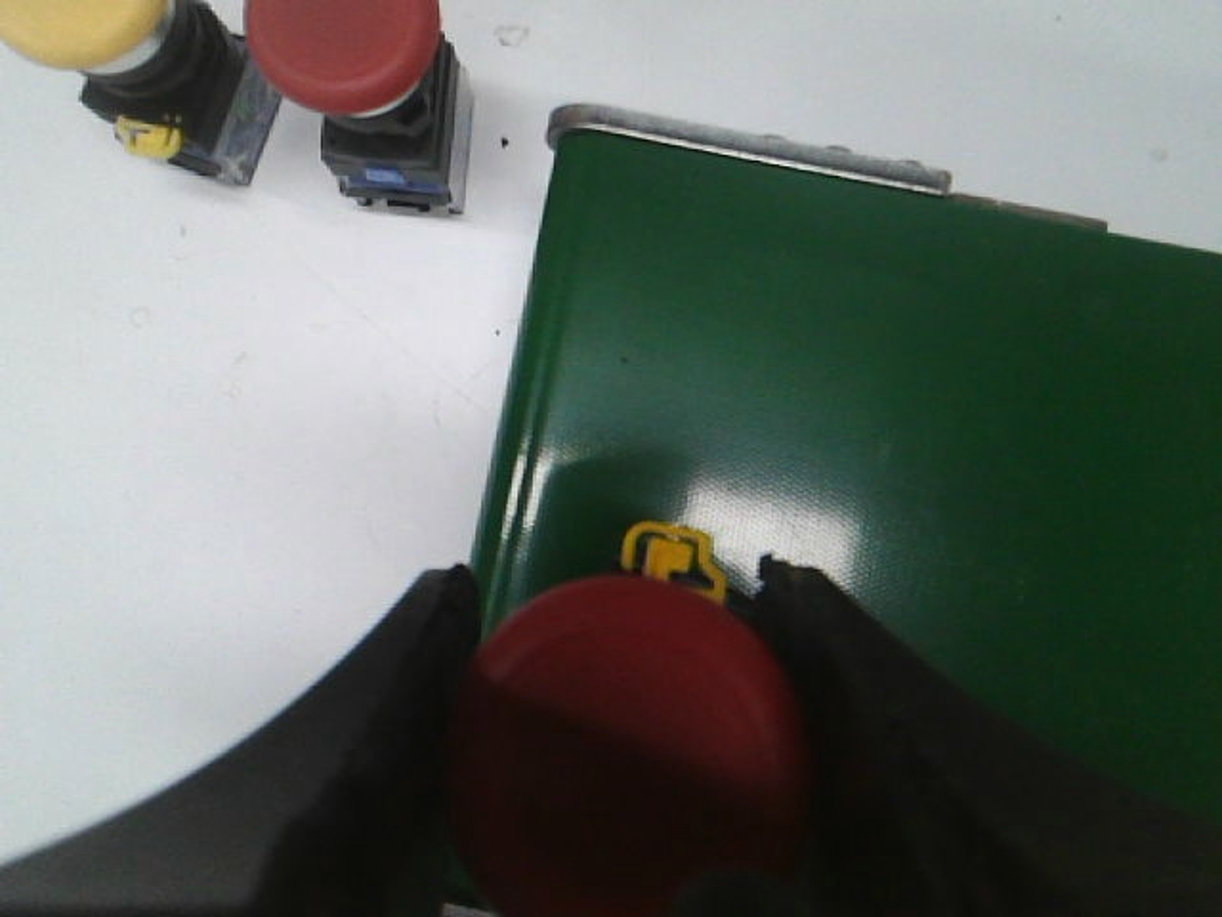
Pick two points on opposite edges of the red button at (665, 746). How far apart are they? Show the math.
Real span: about 3.5 cm
Opposite edges: (451, 746), (806, 746)
Span in the image = 806 - 451 = 355 px
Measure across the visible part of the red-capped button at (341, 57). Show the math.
Real span: about 3.4 cm
Opposite edges: (256, 57), (432, 57)
Span in the image = 432 - 256 = 176 px
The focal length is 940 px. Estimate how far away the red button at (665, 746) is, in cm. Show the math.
Depth = focal length * real span / span in the image = 940 * 3.5 / 355 = 9.3 cm
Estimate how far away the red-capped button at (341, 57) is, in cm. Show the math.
Depth = focal length * real span / span in the image = 940 * 3.4 / 176 = 18.2 cm
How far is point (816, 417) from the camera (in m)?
0.187
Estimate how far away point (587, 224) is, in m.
0.190
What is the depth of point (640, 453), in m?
0.187
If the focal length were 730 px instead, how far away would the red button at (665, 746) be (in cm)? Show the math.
Depth = focal length * real span / span in the image = 730 * 3.5 / 355 = 7.2 cm
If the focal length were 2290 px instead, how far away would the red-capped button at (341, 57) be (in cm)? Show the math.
Depth = focal length * real span / span in the image = 2290 * 3.4 / 176 = 44.2 cm
